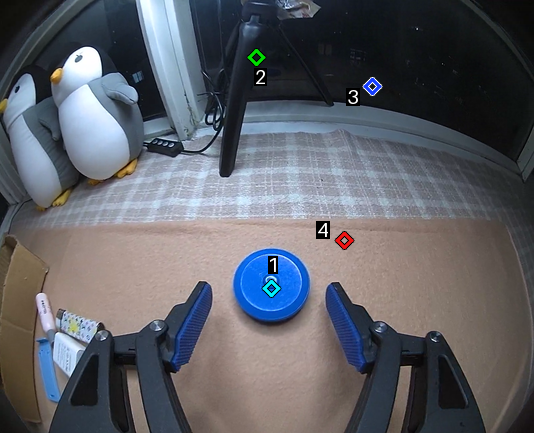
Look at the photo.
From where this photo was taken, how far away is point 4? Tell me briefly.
The camera is 15.7 cm from point 4.
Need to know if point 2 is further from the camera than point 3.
no
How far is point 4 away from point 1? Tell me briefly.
Straight line: 7.2 cm.
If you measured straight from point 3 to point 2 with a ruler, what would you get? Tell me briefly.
Roughly 20.5 cm in a straight line.
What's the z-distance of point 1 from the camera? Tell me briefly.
Looks like 12.6 cm.
